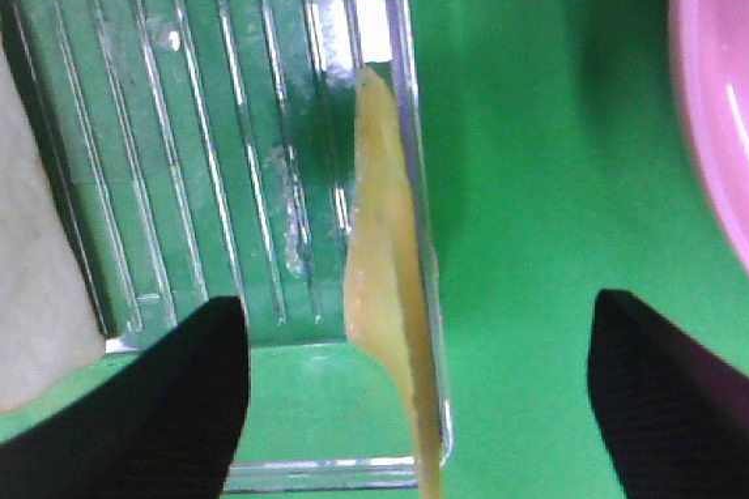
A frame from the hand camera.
Robot self-check: advance 2 centimeters in gripper direction; still short of the slice at pixel x=50, y=336?
=> Yes
Tell me the sideways offset of the slice at pixel x=50, y=336 relative to the end effector. Roughly is fine.
=> 10 centimeters left
